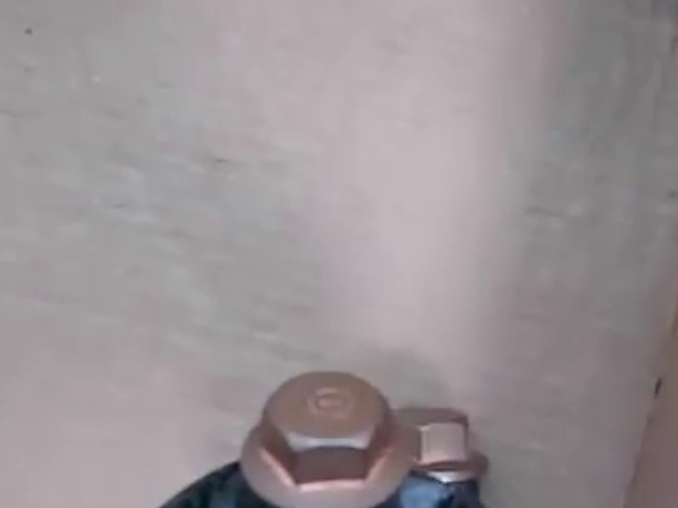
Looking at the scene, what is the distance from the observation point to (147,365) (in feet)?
0.540

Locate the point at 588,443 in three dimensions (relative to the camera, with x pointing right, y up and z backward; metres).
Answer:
(0.047, -0.035, -0.153)

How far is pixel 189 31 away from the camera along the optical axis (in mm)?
168

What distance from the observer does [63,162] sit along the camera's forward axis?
0.557 feet

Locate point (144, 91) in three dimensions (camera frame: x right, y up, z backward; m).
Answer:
(-0.036, 0.030, -0.169)

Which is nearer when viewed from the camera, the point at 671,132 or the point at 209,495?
the point at 209,495

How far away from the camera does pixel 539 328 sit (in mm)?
156

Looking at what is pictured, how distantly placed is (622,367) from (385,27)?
7.8cm

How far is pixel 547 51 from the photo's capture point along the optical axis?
159 millimetres

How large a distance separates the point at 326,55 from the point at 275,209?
30mm

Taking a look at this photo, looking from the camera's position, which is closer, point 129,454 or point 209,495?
point 209,495

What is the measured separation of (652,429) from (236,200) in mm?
89

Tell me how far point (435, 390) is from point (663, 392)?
0.042m

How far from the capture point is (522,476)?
0.504ft

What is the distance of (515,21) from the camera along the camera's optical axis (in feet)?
0.526

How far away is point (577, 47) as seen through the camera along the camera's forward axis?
0.159 metres
